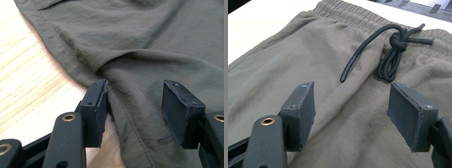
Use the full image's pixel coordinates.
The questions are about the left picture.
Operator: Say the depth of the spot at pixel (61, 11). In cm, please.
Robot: I'd say 15.4 cm.
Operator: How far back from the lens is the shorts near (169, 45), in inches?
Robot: I'd estimate 4.8 in.
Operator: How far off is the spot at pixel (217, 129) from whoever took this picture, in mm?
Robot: Maybe 57 mm.
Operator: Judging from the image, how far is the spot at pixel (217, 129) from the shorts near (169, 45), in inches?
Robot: 3.2 in
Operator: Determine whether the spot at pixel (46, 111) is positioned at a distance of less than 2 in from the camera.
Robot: no
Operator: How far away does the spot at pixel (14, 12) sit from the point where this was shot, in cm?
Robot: The depth is 16.0 cm.
